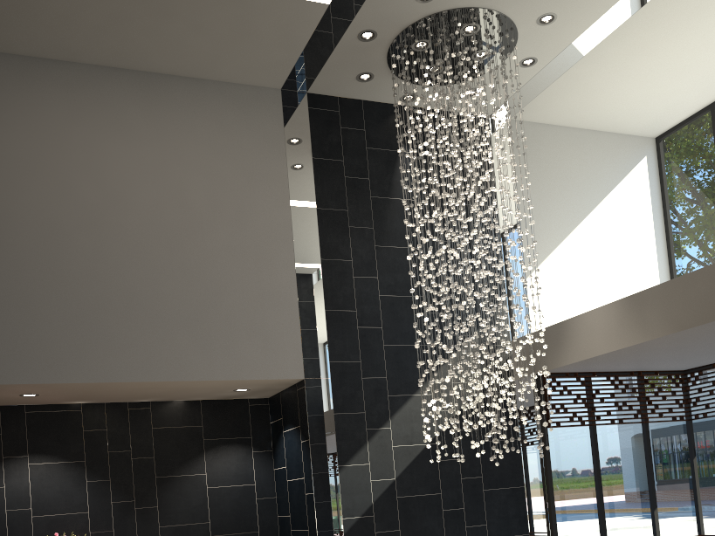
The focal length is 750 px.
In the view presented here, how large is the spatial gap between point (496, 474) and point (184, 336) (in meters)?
3.84

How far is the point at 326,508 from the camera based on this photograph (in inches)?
296

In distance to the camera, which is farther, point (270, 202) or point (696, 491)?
point (696, 491)

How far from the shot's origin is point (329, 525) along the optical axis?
7456mm

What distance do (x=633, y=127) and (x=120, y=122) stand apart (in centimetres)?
641

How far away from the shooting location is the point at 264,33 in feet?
25.7

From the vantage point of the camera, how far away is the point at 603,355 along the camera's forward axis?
8148 mm

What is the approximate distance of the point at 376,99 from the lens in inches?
362

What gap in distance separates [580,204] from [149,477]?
626cm

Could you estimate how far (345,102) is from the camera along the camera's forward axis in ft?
29.7

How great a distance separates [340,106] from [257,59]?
116cm

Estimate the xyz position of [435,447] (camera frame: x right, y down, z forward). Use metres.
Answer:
(0.88, 1.96, 8.23)

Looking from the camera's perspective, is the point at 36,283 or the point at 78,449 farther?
the point at 78,449

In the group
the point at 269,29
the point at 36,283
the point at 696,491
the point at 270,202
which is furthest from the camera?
the point at 696,491

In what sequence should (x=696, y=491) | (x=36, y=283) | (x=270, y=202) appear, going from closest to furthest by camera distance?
1. (x=36, y=283)
2. (x=270, y=202)
3. (x=696, y=491)

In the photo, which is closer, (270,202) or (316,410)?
(316,410)

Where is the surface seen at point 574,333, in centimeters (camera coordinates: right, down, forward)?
(239, 73, 850)

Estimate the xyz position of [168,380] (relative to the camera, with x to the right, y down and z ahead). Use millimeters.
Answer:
(-1853, 1066, 7279)

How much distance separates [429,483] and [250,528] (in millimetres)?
2192

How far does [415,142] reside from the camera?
366 inches

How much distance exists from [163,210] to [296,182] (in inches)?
58.7

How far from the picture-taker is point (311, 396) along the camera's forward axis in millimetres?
7824

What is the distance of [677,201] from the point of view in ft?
34.3
